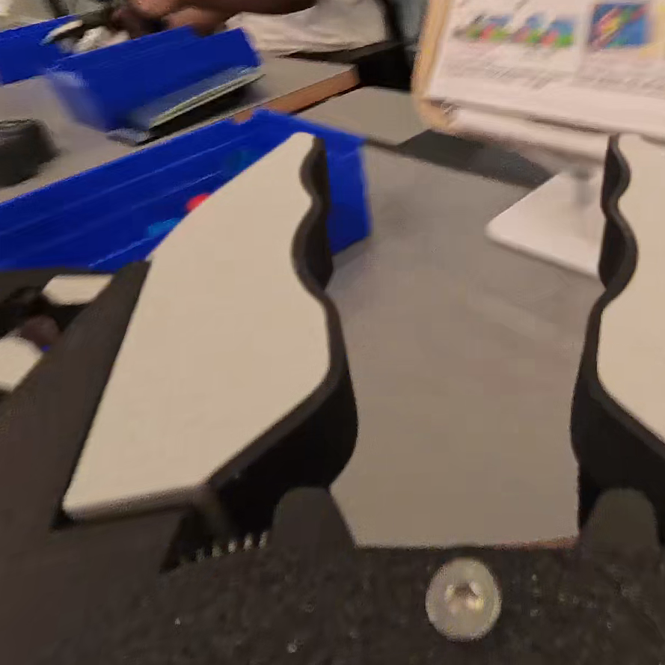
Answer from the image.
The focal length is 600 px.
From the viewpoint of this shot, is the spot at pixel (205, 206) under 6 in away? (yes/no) Yes.
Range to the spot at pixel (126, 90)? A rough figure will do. Approx. 39 in.
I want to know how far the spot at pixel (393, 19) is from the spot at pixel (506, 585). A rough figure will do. Approx. 65 in.
